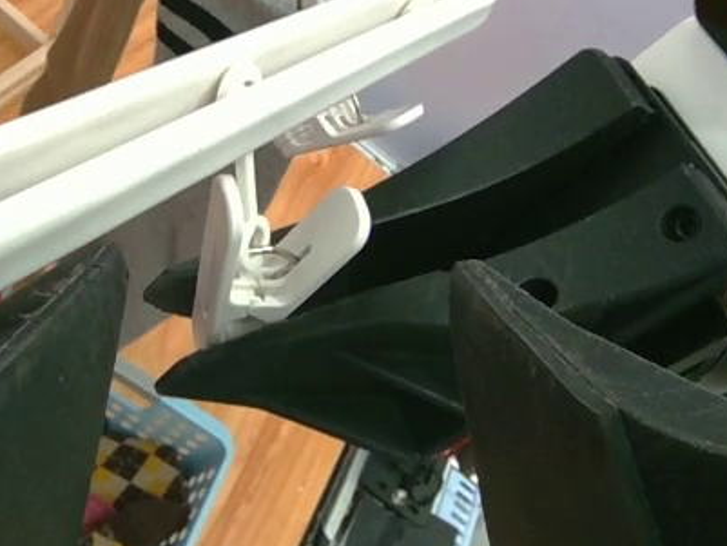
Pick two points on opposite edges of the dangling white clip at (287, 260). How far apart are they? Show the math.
True span ≈ 3.0 cm
Opposite edges: (201, 247), (338, 268)
Span in the image = √((338 − 201)² + (268 − 247)²) = 139 px
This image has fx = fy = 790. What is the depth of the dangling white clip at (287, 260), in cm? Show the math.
Depth = focal length × true span / span in the image = 790 × 3.0 / 139 = 17.1 cm
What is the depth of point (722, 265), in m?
0.156
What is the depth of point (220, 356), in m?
0.163
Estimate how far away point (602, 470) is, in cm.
7.5
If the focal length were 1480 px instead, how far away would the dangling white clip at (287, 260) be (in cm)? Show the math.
Depth = focal length × true span / span in the image = 1480 × 3.0 / 139 = 31.9 cm
